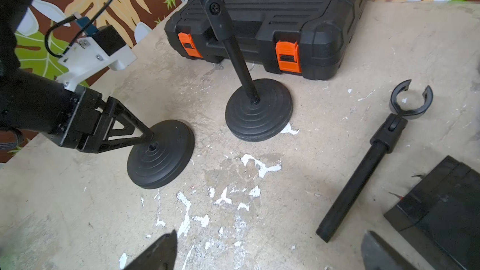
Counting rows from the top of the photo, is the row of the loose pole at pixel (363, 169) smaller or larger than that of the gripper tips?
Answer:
Smaller
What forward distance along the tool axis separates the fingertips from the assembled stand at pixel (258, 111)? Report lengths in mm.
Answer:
208 mm
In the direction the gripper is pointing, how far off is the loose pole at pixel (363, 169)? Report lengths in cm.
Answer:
11 cm
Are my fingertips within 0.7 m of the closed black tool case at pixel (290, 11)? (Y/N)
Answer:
Y
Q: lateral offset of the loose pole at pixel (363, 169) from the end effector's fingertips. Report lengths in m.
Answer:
Right by 0.10 m
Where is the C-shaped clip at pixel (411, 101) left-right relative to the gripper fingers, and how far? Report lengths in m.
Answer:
Right by 0.19 m
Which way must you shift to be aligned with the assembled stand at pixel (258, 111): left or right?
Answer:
Left
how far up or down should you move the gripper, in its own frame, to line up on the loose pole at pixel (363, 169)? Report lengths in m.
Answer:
Down by 0.03 m
